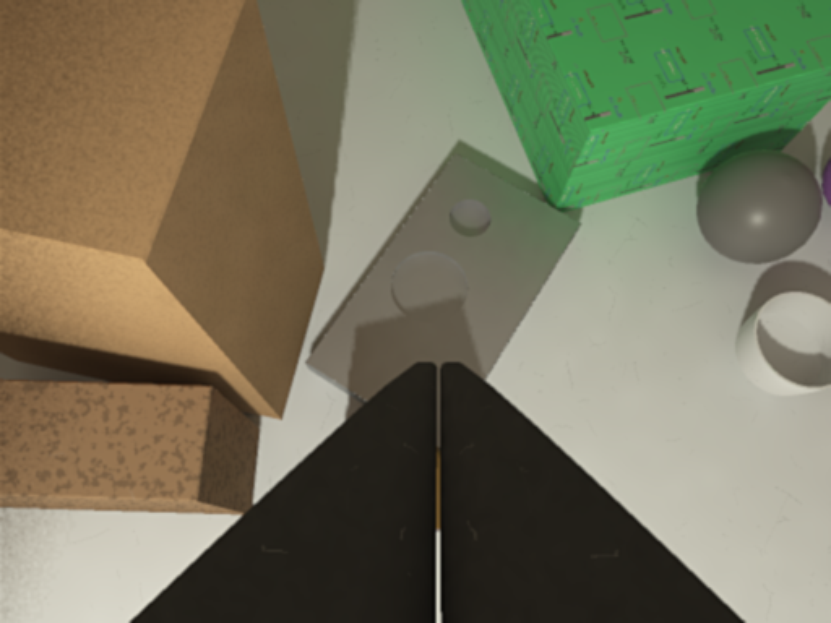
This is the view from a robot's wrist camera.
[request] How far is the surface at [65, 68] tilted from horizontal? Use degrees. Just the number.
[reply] 0
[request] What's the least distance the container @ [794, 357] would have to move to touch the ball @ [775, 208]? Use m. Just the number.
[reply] 0.02
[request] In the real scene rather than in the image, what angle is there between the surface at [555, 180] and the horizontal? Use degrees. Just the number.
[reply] 90
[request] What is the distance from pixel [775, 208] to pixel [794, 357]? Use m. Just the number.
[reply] 0.10
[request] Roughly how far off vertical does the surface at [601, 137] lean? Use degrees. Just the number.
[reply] 1
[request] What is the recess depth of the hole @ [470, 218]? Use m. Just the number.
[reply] 0.01
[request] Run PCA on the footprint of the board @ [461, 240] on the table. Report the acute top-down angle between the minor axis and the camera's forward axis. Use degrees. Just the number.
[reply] 58
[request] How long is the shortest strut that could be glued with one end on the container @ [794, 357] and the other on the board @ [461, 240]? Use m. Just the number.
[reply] 0.11
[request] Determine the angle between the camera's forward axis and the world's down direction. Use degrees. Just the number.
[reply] 19
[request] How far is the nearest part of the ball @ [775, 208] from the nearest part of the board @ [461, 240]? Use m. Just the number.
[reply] 0.07
